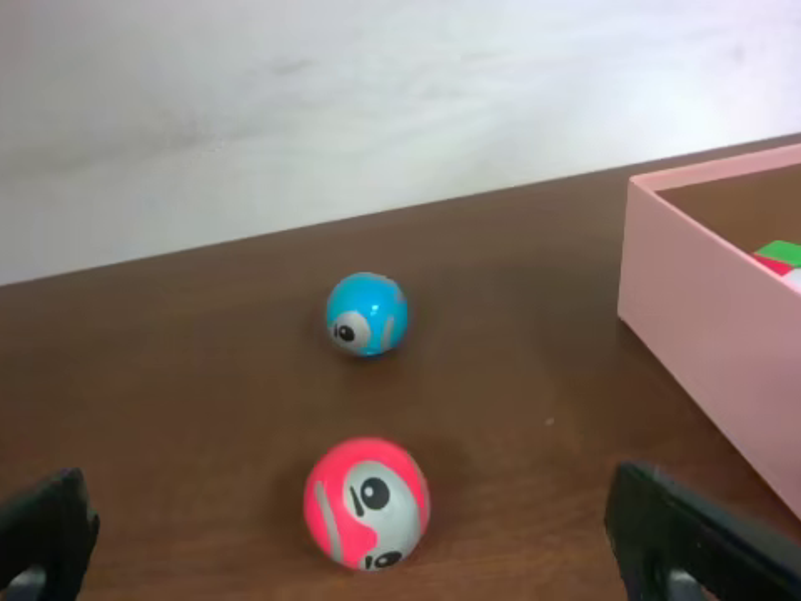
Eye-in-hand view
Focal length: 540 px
Question: How far does the blue ball at <366, 316> sit to either side of the jaws (cm)?
Answer: right by 0.7 centimeters

Question: Which way, and how far, should the hand shift sideways to be centered on the red-and-grey ball at <366, 506> (cm)?
Answer: right by 0.5 centimeters

Question: How far forward, along the gripper's axis, is the blue ball at <366, 316> from the tips of the jaws?
A. 15.3 centimeters
B. 25.3 centimeters
Answer: B.

Question: Project the fingertip-to-red-and-grey ball at <366, 506> vector onto the approach axis: how long is it?
A. 5.2 centimeters
B. 30.8 centimeters
C. 9.4 centimeters
D. 17.0 centimeters
Answer: C.

Question: you need to point at the red-and-grey ball at <366, 506> - up or down in your camera picture?
A. down
B. up
Answer: A.

